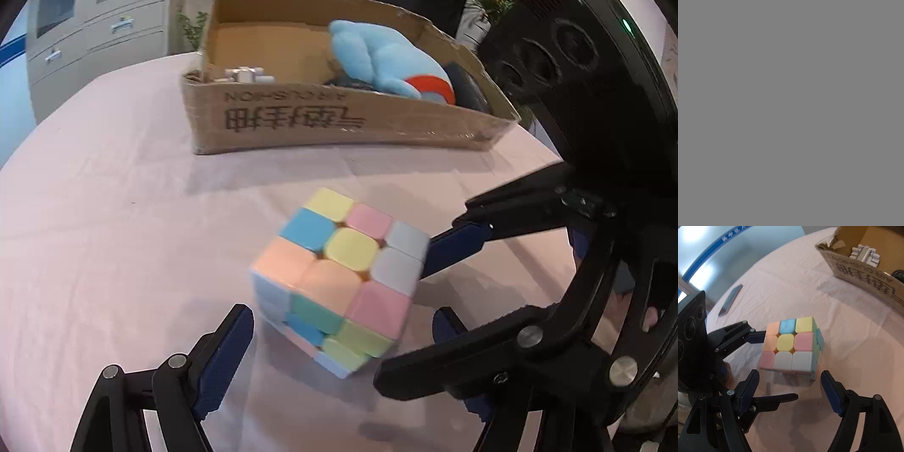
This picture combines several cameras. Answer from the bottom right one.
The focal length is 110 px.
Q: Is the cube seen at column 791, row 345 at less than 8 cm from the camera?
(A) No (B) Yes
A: A
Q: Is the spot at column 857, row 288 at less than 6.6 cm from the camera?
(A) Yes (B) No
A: B
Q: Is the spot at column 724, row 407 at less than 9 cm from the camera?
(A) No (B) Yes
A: B
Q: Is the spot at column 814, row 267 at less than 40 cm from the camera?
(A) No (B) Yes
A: B
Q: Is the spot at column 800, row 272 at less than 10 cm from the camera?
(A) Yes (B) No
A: B
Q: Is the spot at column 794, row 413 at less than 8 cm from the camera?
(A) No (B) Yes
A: A
